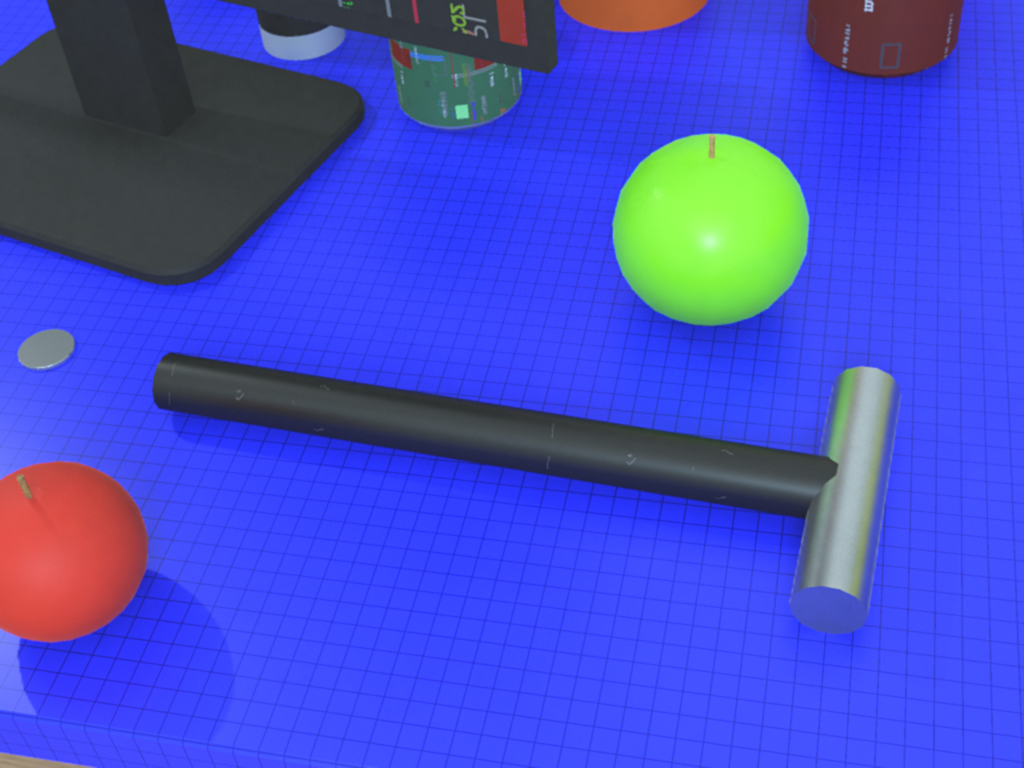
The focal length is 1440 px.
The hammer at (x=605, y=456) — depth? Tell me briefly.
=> Its depth is about 54.7 cm.
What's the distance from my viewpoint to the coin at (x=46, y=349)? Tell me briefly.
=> It's roughly 64.6 cm from the lens.
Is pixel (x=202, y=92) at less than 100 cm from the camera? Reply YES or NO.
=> YES
